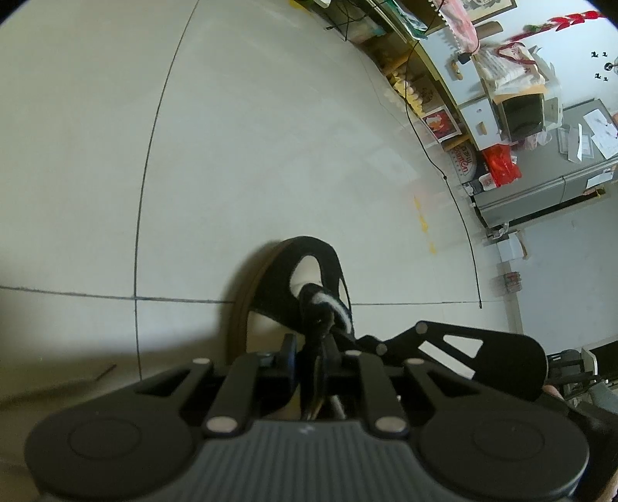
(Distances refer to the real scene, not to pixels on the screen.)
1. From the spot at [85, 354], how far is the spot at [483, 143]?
1822 millimetres
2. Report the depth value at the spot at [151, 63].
193 millimetres
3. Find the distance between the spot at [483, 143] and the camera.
1311 millimetres
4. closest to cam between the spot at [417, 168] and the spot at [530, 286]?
the spot at [417, 168]
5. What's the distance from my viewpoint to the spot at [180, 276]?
179 millimetres
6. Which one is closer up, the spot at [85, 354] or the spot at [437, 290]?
the spot at [85, 354]
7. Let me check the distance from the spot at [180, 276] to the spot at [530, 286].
3748 millimetres
